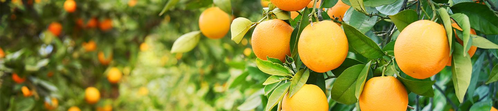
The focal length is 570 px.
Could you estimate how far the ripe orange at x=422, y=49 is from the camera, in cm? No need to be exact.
73cm
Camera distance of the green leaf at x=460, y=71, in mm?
738mm
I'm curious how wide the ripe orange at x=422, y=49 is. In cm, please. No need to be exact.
7cm
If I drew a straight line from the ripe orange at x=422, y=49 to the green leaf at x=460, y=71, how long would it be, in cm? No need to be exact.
6cm
